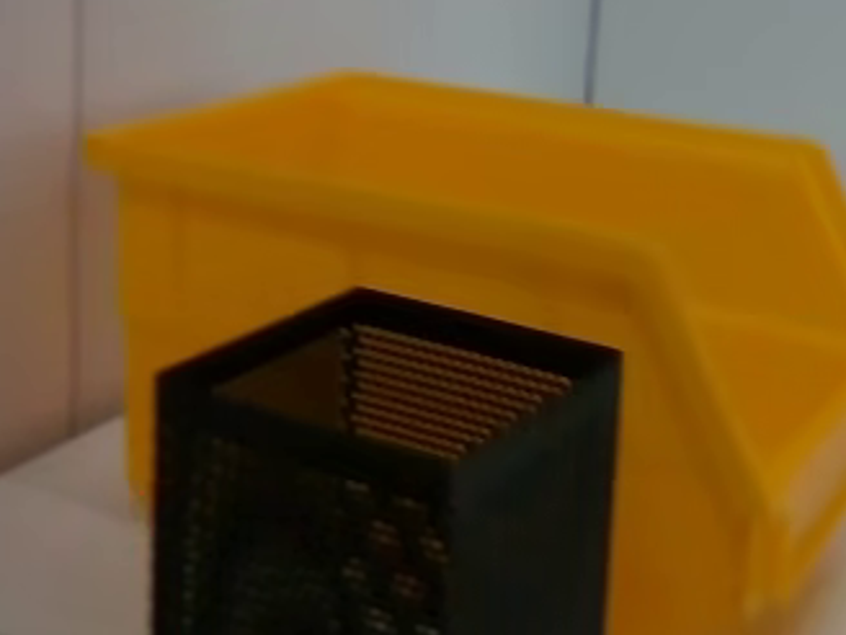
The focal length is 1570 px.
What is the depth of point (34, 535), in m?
0.475
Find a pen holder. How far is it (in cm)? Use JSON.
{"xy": [383, 548], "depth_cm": 28.5}
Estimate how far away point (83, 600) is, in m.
0.439
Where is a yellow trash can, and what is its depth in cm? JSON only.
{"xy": [511, 262], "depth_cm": 39.6}
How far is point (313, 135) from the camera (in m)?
0.552
